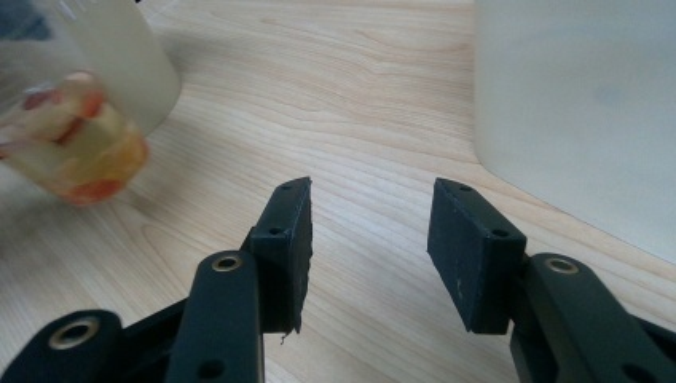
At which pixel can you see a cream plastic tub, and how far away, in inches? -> (582, 104), 5 in
